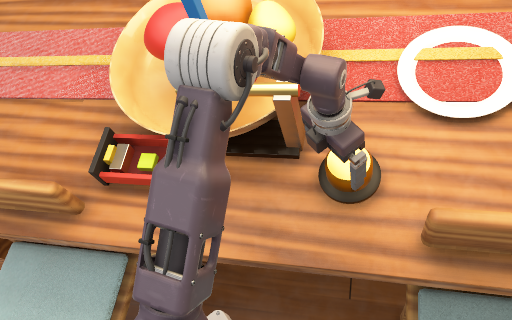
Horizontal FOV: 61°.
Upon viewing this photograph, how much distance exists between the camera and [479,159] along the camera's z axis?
0.87 metres

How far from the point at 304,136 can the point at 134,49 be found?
50.7 cm

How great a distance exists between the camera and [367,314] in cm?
148.6

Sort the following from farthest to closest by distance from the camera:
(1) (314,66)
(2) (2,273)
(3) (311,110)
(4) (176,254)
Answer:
1. (2) (2,273)
2. (3) (311,110)
3. (1) (314,66)
4. (4) (176,254)

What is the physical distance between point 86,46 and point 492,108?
1.09m

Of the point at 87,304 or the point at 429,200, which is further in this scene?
the point at 87,304

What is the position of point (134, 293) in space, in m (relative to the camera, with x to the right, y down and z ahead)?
(-0.116, 0.128, 0.416)

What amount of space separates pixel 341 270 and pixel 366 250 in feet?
0.20

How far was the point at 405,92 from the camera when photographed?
0.96m

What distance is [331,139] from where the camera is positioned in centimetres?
70.0

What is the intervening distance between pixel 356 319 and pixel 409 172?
2.587 ft

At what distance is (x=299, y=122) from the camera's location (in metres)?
0.91

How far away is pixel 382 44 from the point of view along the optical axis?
105.5cm

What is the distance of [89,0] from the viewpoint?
4.607 ft

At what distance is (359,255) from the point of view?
83.2cm

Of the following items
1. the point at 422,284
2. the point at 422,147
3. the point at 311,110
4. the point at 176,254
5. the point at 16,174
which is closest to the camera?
the point at 176,254

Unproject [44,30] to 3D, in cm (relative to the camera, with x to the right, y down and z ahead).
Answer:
(-66.3, -40.6, 136.6)

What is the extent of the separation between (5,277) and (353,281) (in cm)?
112.5

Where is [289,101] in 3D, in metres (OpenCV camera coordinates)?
(0.062, -0.109, 0.808)

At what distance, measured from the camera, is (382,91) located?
2.239ft

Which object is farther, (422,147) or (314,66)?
(422,147)

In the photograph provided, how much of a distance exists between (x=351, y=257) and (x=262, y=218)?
0.646 ft

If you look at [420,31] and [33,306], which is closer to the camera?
[420,31]
